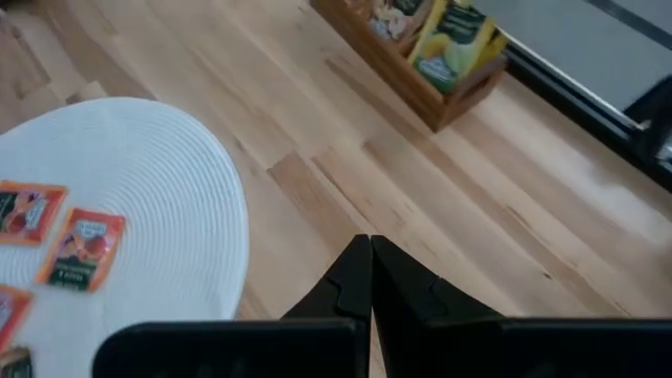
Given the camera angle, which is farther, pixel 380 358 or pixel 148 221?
pixel 148 221

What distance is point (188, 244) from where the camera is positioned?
33.0cm

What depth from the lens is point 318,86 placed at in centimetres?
38.8

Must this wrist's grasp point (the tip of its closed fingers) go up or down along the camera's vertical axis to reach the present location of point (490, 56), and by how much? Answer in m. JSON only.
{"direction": "up", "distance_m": 0.140}

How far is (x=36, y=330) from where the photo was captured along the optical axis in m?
0.309

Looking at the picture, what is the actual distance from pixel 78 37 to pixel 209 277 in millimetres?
387

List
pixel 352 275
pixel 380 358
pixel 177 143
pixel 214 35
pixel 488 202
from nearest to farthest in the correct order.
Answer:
pixel 352 275 → pixel 380 358 → pixel 488 202 → pixel 177 143 → pixel 214 35

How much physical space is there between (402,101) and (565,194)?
0.185 meters

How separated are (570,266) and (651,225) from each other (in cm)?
8.6

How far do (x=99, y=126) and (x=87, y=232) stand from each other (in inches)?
5.03

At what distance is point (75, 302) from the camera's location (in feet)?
1.036

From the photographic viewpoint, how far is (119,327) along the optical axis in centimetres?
30.5

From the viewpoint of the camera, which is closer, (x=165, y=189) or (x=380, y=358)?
(x=380, y=358)

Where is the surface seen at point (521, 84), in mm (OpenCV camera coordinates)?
(196, -115, 367)

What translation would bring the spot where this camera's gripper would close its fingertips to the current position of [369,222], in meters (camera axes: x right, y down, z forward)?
(0.016, 0.012, 0.217)

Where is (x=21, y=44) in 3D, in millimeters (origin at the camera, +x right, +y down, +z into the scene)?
(-427, -194, 450)

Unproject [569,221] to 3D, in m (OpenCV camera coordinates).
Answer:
(0.211, 0.029, 0.311)

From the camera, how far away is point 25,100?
41.3 centimetres

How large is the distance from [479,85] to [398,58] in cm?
8.2

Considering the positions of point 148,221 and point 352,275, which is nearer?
point 352,275

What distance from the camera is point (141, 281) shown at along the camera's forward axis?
31.9 centimetres

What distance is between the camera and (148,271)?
0.322 meters

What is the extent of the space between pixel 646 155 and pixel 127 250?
0.497 meters

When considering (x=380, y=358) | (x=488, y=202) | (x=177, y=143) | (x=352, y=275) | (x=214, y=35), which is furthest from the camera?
(x=214, y=35)

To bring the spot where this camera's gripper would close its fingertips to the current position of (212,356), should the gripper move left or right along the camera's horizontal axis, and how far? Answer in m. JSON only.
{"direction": "left", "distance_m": 0.024}

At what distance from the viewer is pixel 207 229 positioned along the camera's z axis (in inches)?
13.13

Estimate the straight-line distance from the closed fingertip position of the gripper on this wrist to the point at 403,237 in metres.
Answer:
0.216
